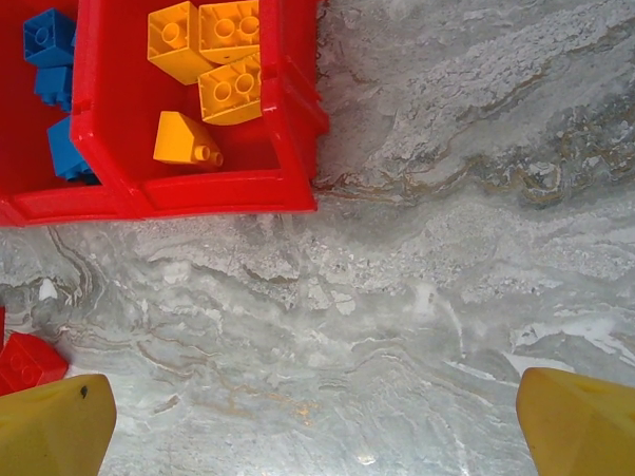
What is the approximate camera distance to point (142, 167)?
0.826 ft

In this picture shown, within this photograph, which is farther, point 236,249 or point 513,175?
point 236,249

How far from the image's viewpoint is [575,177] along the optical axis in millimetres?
208

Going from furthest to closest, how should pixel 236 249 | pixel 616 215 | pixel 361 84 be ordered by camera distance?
pixel 236 249 → pixel 361 84 → pixel 616 215

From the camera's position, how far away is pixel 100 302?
1.029 feet

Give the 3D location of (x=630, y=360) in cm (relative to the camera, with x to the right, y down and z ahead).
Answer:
(14.7, 5.7, 19.4)

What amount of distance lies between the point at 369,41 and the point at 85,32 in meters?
0.165

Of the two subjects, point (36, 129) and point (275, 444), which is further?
point (36, 129)

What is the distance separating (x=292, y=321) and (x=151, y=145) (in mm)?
143

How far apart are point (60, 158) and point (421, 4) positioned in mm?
266

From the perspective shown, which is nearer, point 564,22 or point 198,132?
point 564,22

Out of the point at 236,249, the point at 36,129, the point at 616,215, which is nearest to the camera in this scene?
the point at 616,215

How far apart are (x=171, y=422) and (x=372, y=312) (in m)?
0.163

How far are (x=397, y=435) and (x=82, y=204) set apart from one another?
0.246m

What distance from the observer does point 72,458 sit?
0.258 feet

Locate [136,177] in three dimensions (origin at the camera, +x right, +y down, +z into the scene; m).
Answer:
(-0.110, -0.036, 0.247)

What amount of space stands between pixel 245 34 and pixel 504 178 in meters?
0.176

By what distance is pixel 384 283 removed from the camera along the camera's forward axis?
0.238 metres

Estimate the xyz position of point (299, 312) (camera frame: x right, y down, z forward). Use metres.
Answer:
(-0.011, 0.046, 0.255)

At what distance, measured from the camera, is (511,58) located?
223 millimetres

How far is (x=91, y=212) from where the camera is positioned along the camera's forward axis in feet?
0.912

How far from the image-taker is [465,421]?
217 millimetres

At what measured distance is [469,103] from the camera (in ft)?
0.750
